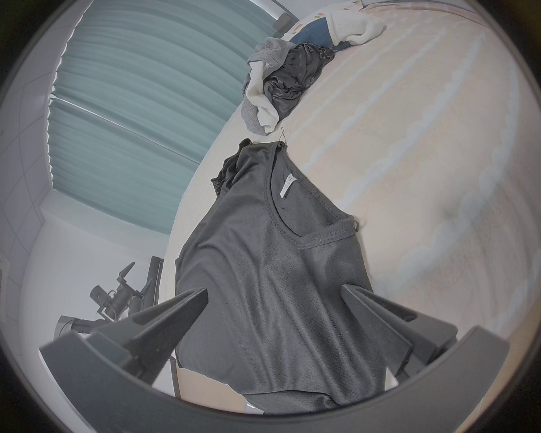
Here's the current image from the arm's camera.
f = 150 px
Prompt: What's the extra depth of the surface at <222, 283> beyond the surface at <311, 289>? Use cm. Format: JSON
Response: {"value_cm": 12.0}

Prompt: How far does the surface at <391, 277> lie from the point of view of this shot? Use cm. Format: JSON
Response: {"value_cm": 7.7}

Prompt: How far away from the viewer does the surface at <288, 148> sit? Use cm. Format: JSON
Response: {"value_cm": 22.2}

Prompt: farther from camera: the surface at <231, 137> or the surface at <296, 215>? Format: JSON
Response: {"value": "surface at <231, 137>"}

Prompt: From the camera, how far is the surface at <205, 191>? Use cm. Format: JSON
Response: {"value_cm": 56.5}

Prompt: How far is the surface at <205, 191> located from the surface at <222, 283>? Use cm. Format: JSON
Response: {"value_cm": 43.8}

